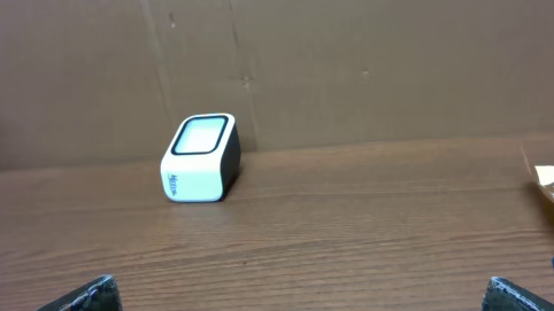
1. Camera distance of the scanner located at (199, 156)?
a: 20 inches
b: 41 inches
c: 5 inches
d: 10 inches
a
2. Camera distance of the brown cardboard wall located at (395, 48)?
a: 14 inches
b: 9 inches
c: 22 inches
c
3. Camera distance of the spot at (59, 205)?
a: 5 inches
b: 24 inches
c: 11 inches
b
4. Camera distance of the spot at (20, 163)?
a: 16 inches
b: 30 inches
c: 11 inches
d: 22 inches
b
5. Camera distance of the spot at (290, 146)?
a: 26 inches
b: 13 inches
a
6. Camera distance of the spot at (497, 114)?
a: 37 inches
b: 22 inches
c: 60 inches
b
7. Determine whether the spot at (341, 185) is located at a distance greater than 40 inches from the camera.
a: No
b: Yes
a
